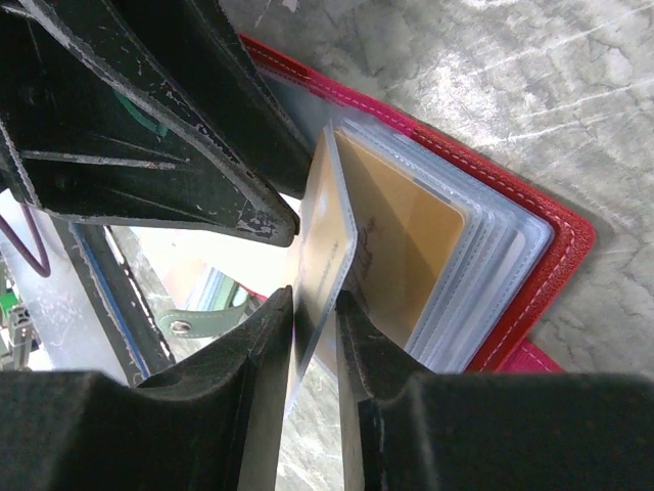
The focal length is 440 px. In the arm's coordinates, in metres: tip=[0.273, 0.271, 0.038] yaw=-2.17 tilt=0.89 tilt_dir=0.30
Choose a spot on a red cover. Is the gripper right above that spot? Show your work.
Red cover: at (572, 240)
Going straight down, the gripper lands at: (365, 274)
Error right in the image ≈ 0.068 m
Error up in the image ≈ 0.030 m
Image right, in the arm's axes = (cos(yaw), sin(yaw)) = (cos(-2.17), sin(-2.17)) = (-0.564, -0.826)
Image up, in the arm's axes = (-sin(yaw), cos(yaw)) = (0.826, -0.564)
Move = error right × image right + error up × image up = 0.068 × (-0.564, -0.826) + 0.030 × (0.826, -0.564) = (-0.014, -0.073) m
Goal = tip + move = (0.273, 0.271) + (-0.014, -0.073) = (0.259, 0.198) m
Distance to move = √((-0.014)² + (-0.073)²) = 0.074 m
Lined up (within 0.02 m)? 0.074 ≥ 0.02, so no
